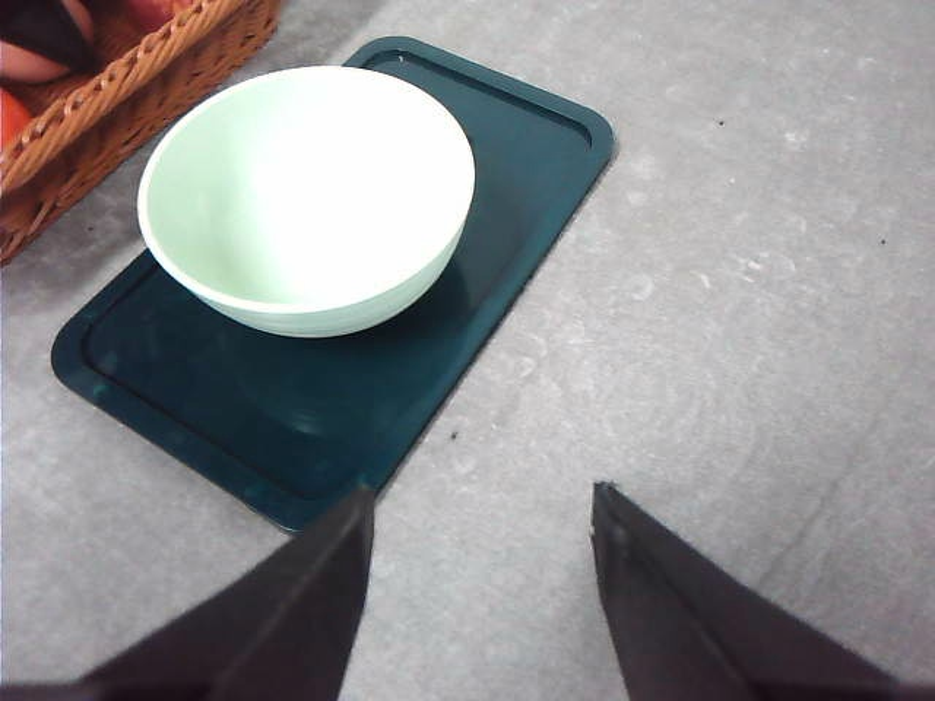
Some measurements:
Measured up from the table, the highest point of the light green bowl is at 6.3 cm.
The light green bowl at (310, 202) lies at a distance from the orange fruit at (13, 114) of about 13.5 cm.
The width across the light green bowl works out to 12.9 cm.
